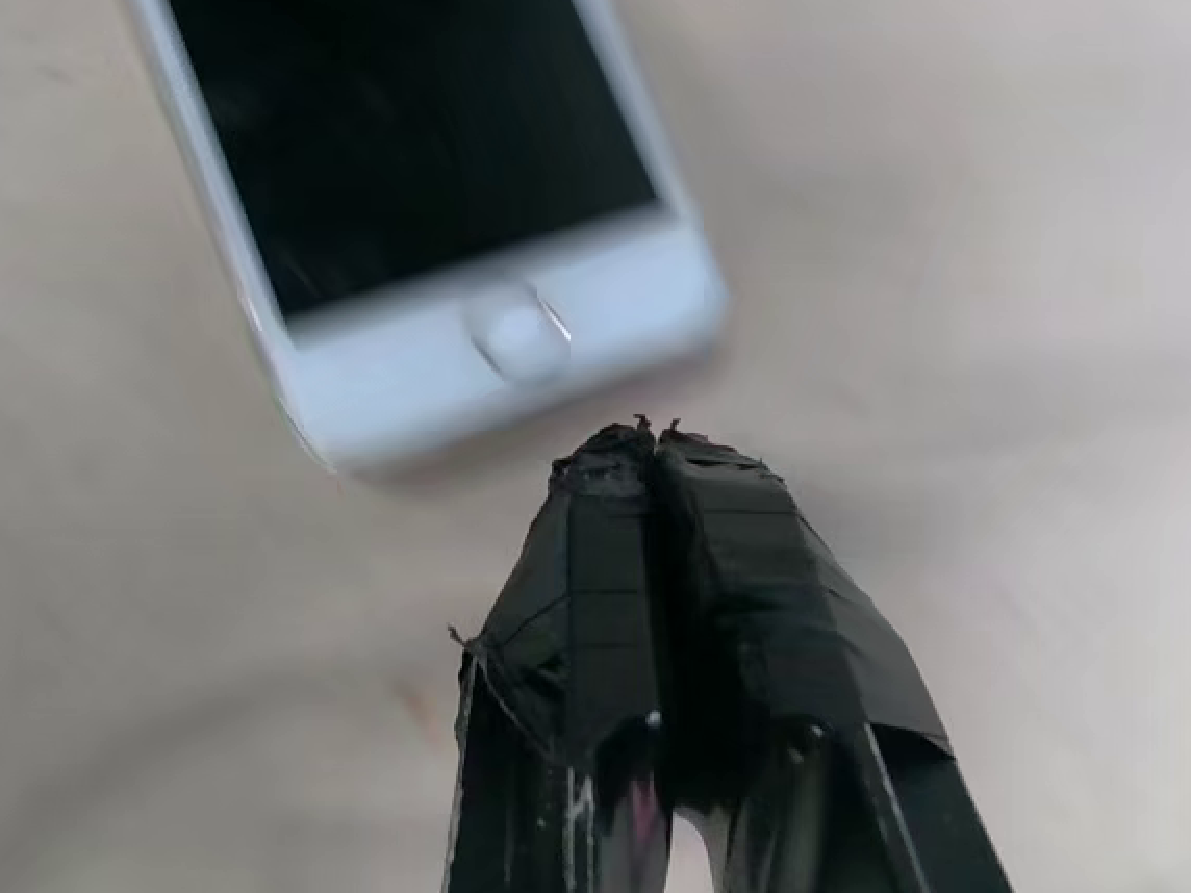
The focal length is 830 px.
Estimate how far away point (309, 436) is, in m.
0.098
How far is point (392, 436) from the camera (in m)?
0.100
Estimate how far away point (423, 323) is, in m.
0.103
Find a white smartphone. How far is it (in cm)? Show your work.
Position in the image: (457, 221)
Edges: (202, 197), (621, 39)
Size in the image = √((621 − 202)² + (197 − 39)²) = 448 px
Physical size ≈ 6.2 cm
Distance = focal length × physical size / size in the image = 830 × 6.2 / 448 = 11.5 cm
